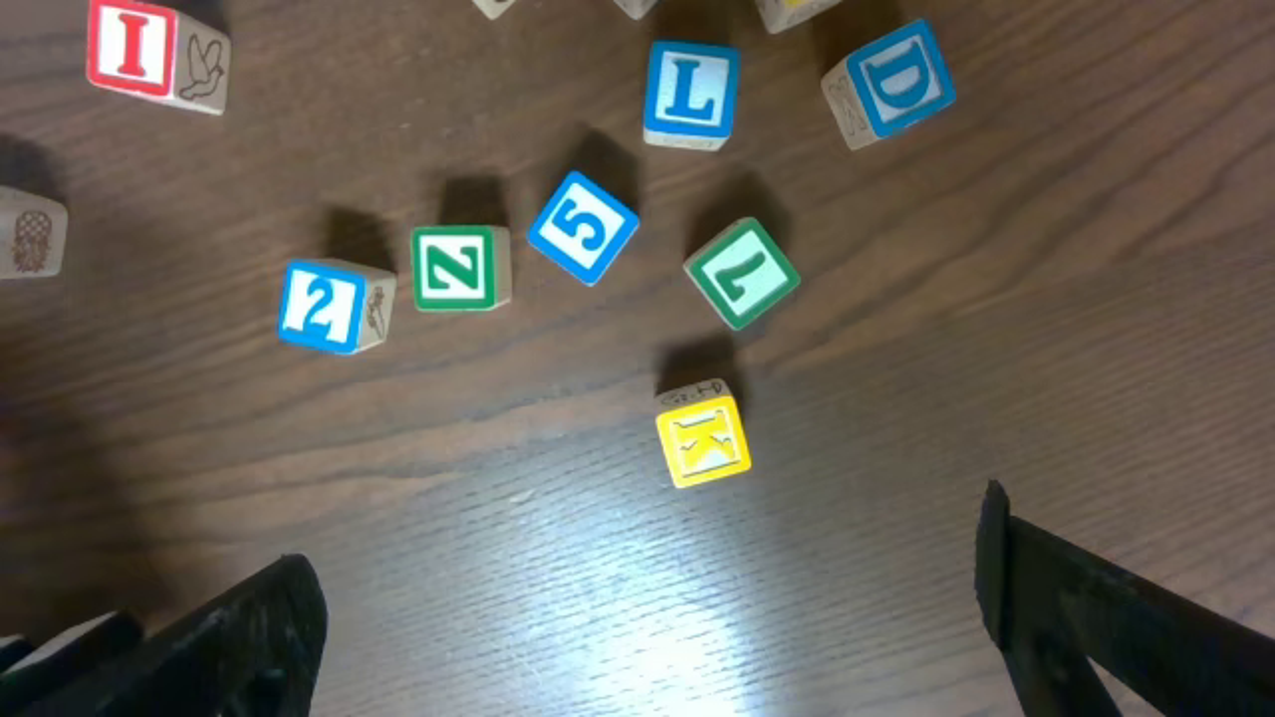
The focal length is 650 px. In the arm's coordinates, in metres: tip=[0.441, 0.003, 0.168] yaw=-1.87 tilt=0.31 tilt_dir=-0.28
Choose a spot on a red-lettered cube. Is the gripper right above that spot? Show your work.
Red-lettered cube: at (156, 52)
Spot straight below the gripper: (635, 388)
Offset right in the image ≈ -0.166 m
Offset up in the image ≈ 0.123 m
Image right, in the arm's axes = (cos(yaw), sin(yaw)) = (cos(-1.87), sin(-1.87)) = (-0.295, -0.956)
Image up, in the arm's axes = (-sin(yaw), cos(yaw)) = (0.956, -0.295)
Move = offset right × image right + offset up × image up = -0.166 × (-0.295, -0.956) + 0.123 × (0.956, -0.295) = (0.167, 0.122) m
Goal = tip + move = (0.441, 0.003) + (0.167, 0.122) = (0.608, 0.125) m
Length of the move = √(0.167² + 0.122²) = 0.207 m
Lined up (within 0.02 m)? 0.207 ≥ 0.02, so no
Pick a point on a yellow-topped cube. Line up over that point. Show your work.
Yellow-topped cube: at (698, 421)
Spot straight below the gripper: (635, 388)
Offset right in the image ≈ 0.023 m
Offset up in the image ≈ -0.007 m
Image right, in the arm's axes = (cos(yaw), sin(yaw)) = (cos(-1.87), sin(-1.87)) = (-0.295, -0.956)
Image up, in the arm's axes = (-sin(yaw), cos(yaw)) = (0.956, -0.295)
Move = offset right × image right + offset up × image up = 0.023 × (-0.295, -0.956) + (-0.007) × (0.956, -0.295) = (-0.013, -0.020) m
Goal = tip + move = (0.441, 0.003) + (-0.013, -0.020) = (0.428, -0.017) m
Length of the move = √((-0.013)² + (-0.020)²) = 0.024 m
Lined up before moving (within 0.02 m)? 0.024 ≥ 0.02, so no
